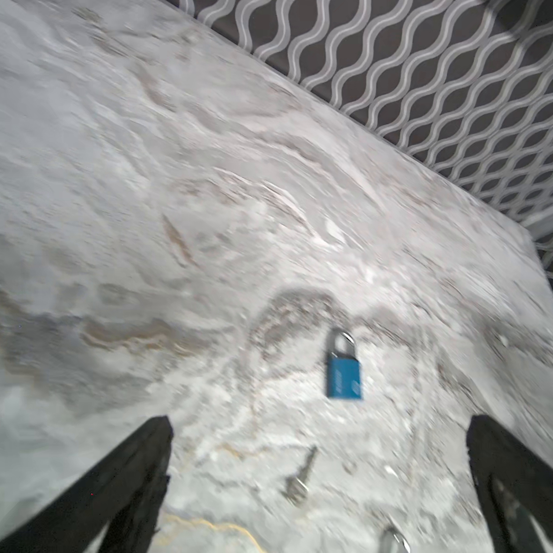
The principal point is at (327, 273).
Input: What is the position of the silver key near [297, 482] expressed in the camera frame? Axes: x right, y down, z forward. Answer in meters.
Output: (-0.020, 0.167, 0.247)
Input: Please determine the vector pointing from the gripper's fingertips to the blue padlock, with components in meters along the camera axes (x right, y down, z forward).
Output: (0.021, 0.050, 0.202)
